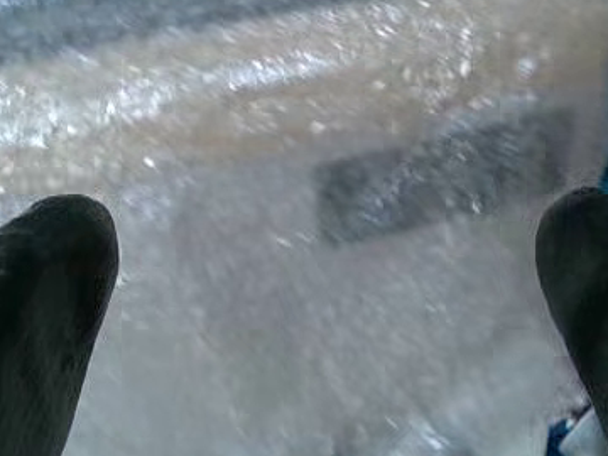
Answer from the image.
Looking at this photo, what's the depth of the point at x=198, y=289? Give it in cm. -> About 31.1 centimeters.
I want to know how far the point at x=387, y=362 is from the camera. Give it in cm. -> Looks like 36.0 centimeters.
Tell me the distance between the point at x=450, y=451 and the point at x=76, y=146. Give it in cm. -> ~26.6 centimeters
Not the pixel distance, the real one: how far is the point at x=394, y=249 from the point at x=198, y=289? Give it in cm. -> The distance is about 9.4 centimeters.
Say which is more distant from the camera: the point at x=477, y=434 or the point at x=245, y=323. -> The point at x=477, y=434 lies farther out.
